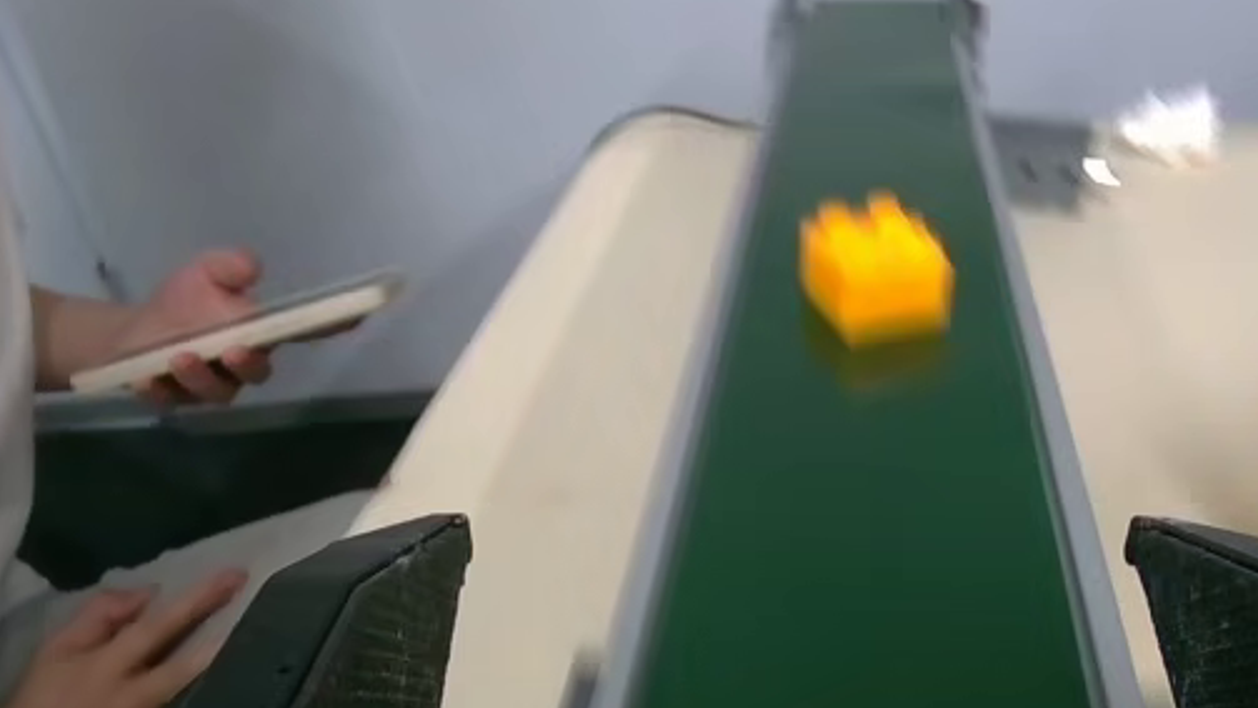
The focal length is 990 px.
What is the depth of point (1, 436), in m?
0.560
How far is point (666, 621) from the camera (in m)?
0.171
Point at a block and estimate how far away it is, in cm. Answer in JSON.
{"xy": [879, 271], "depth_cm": 24.7}
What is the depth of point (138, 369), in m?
0.555
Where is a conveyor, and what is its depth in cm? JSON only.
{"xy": [874, 691], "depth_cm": 15.8}
